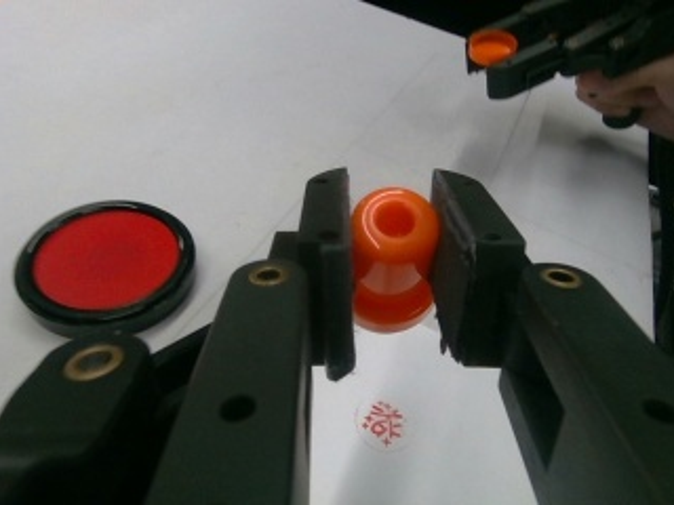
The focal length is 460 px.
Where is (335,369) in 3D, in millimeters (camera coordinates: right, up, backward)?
(0, -21, -81)

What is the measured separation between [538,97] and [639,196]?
0.13 meters

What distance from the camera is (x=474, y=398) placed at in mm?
190

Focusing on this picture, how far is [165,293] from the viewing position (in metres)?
0.19

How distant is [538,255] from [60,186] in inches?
10.20

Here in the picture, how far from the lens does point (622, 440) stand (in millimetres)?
43

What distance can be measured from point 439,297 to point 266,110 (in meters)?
0.25

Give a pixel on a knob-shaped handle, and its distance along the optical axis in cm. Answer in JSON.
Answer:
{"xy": [394, 257], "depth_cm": 8.6}

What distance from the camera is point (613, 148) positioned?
13.96 inches

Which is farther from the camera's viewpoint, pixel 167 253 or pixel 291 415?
pixel 167 253

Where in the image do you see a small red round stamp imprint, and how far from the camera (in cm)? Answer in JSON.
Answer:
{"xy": [382, 421], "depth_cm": 17.8}

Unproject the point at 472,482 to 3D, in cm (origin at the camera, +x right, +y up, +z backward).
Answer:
(5.0, -8.6, -16.7)

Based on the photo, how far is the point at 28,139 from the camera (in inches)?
10.08

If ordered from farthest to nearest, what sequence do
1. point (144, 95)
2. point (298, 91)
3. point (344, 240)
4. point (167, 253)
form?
point (298, 91), point (144, 95), point (167, 253), point (344, 240)

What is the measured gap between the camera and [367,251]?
87 millimetres

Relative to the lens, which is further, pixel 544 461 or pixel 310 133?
pixel 310 133

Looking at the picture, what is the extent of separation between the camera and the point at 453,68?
1.325 feet

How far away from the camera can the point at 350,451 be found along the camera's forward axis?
169 mm

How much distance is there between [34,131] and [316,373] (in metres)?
0.21
